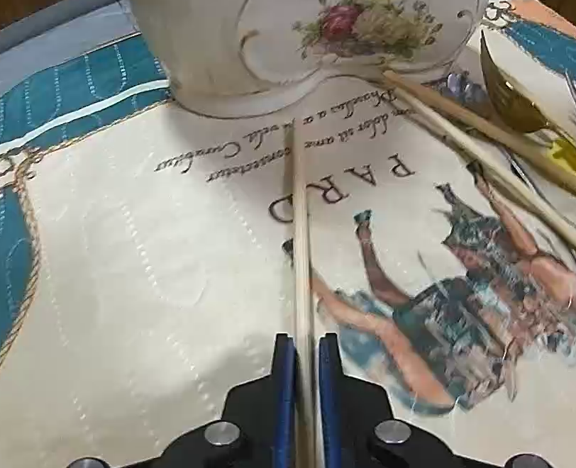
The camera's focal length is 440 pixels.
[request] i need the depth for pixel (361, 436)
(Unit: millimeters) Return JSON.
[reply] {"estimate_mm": 79}
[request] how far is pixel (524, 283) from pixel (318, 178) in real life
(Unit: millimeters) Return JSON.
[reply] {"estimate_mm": 87}
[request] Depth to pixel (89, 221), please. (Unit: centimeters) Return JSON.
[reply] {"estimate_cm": 15.9}
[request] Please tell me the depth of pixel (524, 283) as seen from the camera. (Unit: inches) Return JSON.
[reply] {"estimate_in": 5.4}
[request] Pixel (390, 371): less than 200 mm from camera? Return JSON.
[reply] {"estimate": true}
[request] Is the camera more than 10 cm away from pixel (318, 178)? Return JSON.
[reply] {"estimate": true}
